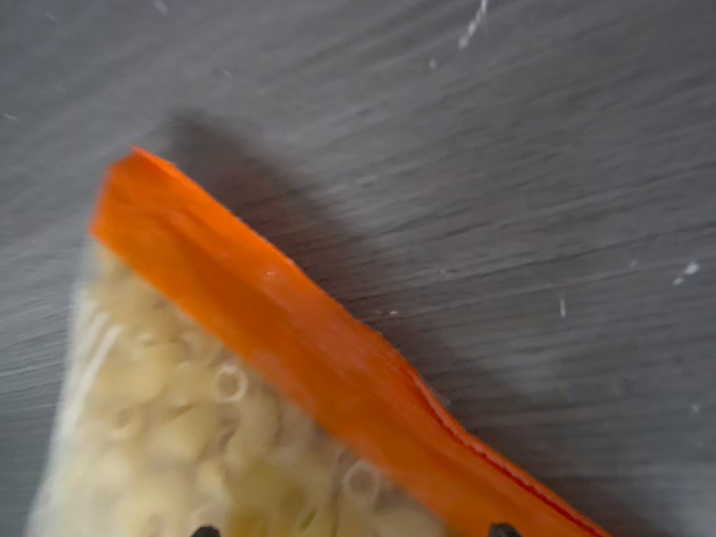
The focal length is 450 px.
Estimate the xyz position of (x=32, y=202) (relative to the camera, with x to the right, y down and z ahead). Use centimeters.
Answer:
(-13.3, -2.5, 18.4)

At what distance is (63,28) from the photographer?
16.6 centimetres

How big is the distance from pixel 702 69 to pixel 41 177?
0.215m

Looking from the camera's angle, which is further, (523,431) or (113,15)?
(113,15)

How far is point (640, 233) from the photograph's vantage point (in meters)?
0.102

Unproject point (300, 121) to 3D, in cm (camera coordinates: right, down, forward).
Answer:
(-1.7, -4.0, 13.2)

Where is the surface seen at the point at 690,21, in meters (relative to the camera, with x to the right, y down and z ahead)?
(0.068, -0.047, 0.095)

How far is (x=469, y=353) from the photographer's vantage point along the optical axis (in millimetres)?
120

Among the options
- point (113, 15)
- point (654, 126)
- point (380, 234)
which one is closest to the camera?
point (654, 126)

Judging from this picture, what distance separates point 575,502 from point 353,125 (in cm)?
11.0

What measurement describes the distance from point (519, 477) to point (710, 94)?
9.2 centimetres

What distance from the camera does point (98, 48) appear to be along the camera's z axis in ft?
0.525

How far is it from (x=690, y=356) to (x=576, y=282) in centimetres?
2.8

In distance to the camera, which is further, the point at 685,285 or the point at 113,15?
the point at 113,15

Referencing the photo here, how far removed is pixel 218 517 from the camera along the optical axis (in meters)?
0.103

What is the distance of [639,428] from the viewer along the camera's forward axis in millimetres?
106

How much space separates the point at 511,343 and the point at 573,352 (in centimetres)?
1.5

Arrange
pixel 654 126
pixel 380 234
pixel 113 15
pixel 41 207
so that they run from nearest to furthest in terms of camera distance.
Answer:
pixel 654 126, pixel 380 234, pixel 113 15, pixel 41 207

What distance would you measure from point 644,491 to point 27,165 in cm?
23.4

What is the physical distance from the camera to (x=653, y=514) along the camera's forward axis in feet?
0.349

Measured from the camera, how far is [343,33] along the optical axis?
0.124m

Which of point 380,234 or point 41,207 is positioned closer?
point 380,234

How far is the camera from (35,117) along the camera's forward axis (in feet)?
0.582
